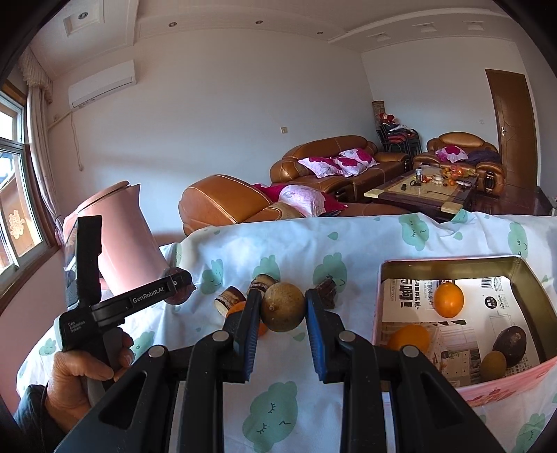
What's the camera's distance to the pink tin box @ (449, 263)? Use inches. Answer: ~7.2 inches.
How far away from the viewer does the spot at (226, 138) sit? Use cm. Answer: ~225.9 centimetres.
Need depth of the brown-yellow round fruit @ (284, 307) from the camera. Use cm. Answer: ~10.7 centimetres.
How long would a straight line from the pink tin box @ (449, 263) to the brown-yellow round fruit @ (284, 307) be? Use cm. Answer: ~20.3 centimetres.
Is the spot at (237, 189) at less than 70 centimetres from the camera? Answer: No.
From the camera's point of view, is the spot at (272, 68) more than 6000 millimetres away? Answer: No.
